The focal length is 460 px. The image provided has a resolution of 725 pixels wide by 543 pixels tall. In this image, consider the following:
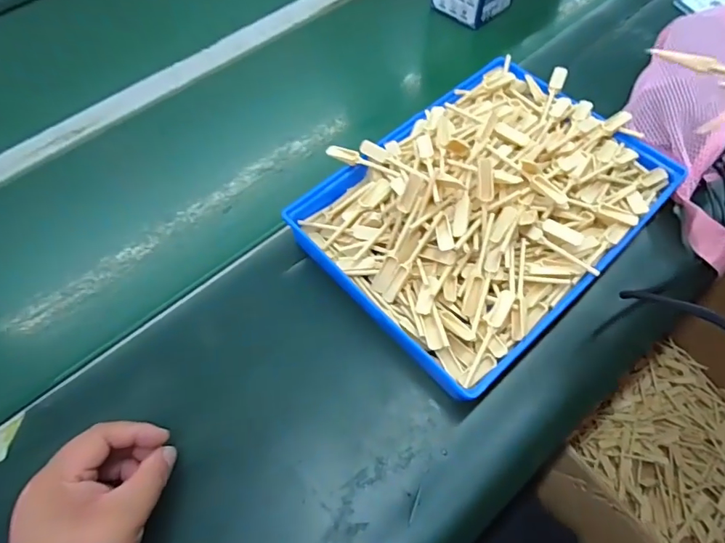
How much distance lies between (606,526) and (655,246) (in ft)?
1.026

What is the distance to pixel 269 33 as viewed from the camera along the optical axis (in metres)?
0.633

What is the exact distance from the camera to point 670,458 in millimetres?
748

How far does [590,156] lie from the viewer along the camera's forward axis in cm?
43.7

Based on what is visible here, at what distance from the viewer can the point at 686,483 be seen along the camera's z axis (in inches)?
29.71

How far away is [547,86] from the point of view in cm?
49.2

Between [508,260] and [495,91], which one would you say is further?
[495,91]

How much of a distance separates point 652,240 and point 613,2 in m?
0.407

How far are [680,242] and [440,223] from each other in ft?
0.844

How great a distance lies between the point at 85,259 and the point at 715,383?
3.715 ft

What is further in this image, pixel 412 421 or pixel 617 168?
pixel 617 168

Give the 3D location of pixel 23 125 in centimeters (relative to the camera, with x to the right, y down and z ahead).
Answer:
(-59.9, -25.9, 81.7)

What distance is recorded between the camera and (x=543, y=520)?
1.795 feet

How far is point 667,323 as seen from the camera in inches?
31.88

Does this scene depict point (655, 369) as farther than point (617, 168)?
Yes

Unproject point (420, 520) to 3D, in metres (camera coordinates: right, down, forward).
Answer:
(0.044, 0.187, 0.347)

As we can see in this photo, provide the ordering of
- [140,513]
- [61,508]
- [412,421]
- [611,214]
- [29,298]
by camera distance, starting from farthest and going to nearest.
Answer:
1. [29,298]
2. [611,214]
3. [412,421]
4. [140,513]
5. [61,508]

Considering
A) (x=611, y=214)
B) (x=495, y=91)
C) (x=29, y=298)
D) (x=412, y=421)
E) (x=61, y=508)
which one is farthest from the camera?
(x=29, y=298)

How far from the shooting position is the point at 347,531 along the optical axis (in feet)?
1.106

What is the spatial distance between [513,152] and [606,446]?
55.5 centimetres

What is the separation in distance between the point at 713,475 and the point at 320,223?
784mm

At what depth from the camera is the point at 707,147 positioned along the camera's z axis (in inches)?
17.50

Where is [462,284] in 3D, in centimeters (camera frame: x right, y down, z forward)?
(8.6, 1.1, 39.9)
